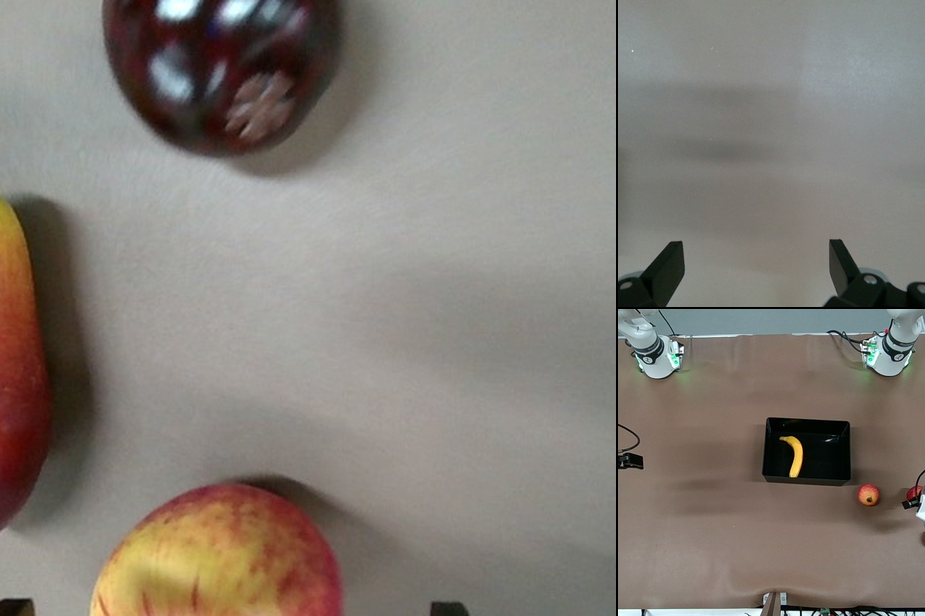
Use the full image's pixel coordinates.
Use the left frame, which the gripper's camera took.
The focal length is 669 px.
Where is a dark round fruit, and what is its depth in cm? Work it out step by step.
Location: (219, 53)
Edges: (109, 61), (336, 61)
Size in the image = 336 - 109 = 227 px
Physical size ~ 5.7 cm
Distance from the camera = focal length * physical size / size in the image = 669 * 5.7 / 227 = 16.8 cm
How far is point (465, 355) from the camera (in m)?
0.200
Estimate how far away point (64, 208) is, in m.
0.225
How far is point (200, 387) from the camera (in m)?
0.225
